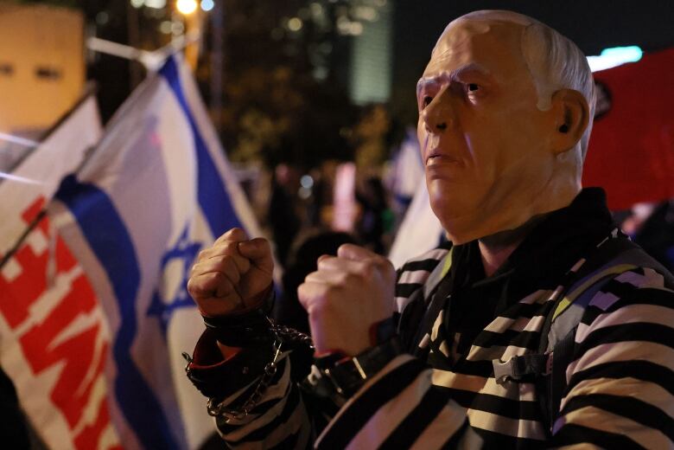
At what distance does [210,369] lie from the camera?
1502mm

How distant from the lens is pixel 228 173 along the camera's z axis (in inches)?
161

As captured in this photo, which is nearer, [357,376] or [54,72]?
[357,376]

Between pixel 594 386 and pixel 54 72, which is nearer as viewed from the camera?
pixel 594 386

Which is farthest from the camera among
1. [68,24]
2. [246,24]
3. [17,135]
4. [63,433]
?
[246,24]

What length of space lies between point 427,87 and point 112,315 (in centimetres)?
237

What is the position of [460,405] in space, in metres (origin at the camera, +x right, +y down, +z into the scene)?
(0.25, 0.36, 1.40)

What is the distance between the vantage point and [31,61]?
35.4ft

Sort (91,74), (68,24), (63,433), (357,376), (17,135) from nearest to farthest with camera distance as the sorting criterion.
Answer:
(357,376) → (63,433) → (17,135) → (91,74) → (68,24)

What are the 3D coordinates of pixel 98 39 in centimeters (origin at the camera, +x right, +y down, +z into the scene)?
(-268, -209, 781)

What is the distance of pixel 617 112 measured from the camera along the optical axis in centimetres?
318

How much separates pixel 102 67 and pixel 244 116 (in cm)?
2163

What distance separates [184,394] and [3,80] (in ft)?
29.1

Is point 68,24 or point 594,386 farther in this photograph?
point 68,24

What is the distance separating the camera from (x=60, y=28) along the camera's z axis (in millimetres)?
10469

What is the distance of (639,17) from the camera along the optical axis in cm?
238

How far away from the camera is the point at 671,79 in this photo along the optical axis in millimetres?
2992

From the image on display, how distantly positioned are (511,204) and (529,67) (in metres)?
0.29

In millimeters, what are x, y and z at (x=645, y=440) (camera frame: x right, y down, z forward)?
(495, 346, 1111)

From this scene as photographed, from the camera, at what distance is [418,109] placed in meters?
1.61

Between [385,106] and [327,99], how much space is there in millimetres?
5070

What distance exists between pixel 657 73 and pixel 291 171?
10379 millimetres

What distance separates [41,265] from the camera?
142 inches
